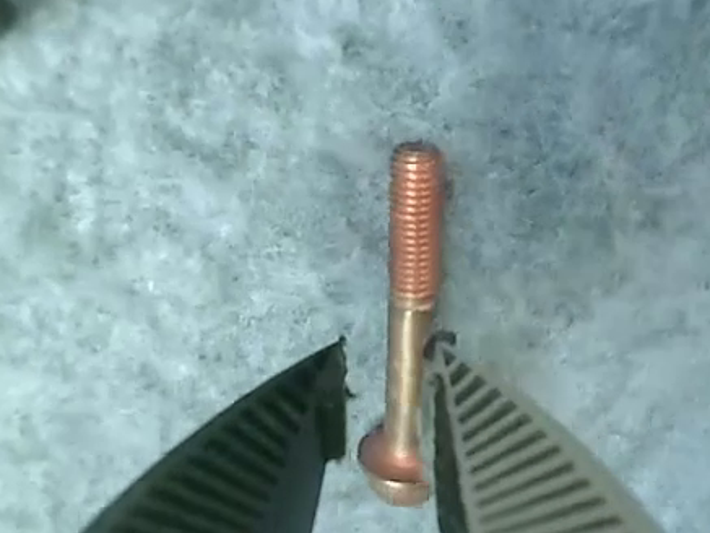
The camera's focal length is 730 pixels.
Of the spot at pixel (358,294) and the spot at pixel (364,49), which sits deeper in the scene?
Answer: Looks like the spot at pixel (358,294).
What's the straight distance from the copper bolt at (415,283) over to the spot at pixel (650,138), in centimeters? A rough figure will do.
Answer: 5 centimetres
Please estimate how far the spot at pixel (358,294) lies from the spot at pixel (106,329). In centimeters, please. A rough figure will do.
Answer: Approximately 5 centimetres.
what depth is the copper bolt at (415,283) at
In centimeters, please. A rough figure will do.
Answer: Depth: 14 centimetres.
8 centimetres: is the spot at pixel (650,138) farther than that from the camera?
Answer: Yep.
How far does the spot at pixel (106,329) lie from the point of view of this shot, in centimeters? A rough figure will do.
Answer: I'd say 14 centimetres.
Under 25 centimetres from the camera, the spot at pixel (122,208)?
Answer: Yep.
depth of the spot at pixel (512,140)
In centimeters, please. A rough figure will do.
Answer: Maybe 13 centimetres.
